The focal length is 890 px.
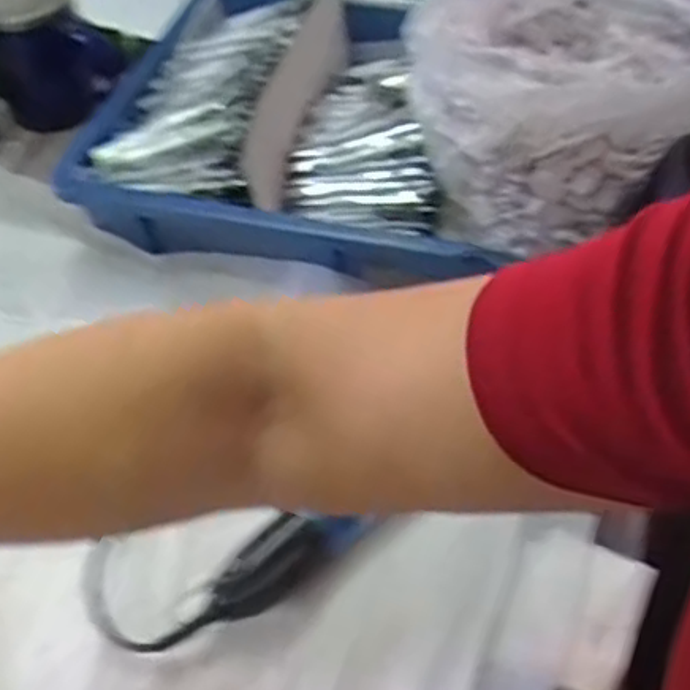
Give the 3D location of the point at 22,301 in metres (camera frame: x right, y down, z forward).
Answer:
(-0.248, -0.034, 0.696)

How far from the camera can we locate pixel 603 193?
0.579 meters

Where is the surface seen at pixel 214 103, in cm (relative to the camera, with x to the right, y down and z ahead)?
(-10.0, -18.5, 68.8)

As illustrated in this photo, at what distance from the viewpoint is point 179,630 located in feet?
1.581

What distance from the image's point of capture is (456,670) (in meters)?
0.468

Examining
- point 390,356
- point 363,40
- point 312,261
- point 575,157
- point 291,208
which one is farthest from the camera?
point 363,40

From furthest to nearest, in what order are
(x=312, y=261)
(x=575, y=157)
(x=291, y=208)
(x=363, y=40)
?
(x=363, y=40) → (x=291, y=208) → (x=312, y=261) → (x=575, y=157)

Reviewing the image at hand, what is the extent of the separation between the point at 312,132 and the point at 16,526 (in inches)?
17.78

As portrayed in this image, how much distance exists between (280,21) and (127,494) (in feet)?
1.726

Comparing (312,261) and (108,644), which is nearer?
(108,644)

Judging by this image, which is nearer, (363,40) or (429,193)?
(429,193)

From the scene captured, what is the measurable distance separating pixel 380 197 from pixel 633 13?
0.219 metres

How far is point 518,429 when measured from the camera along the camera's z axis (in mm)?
279

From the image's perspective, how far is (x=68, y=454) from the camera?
0.325 meters

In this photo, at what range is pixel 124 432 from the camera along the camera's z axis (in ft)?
1.068

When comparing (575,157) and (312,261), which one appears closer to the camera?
(575,157)

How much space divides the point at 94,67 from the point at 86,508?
0.555 m

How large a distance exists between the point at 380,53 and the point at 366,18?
4.8 cm

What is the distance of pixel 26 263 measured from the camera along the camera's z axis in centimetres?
70.8

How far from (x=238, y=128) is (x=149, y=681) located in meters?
0.394

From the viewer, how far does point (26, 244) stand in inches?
28.18

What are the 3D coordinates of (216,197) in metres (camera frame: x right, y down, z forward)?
(-0.089, -0.103, 0.622)

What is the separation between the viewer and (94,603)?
486mm
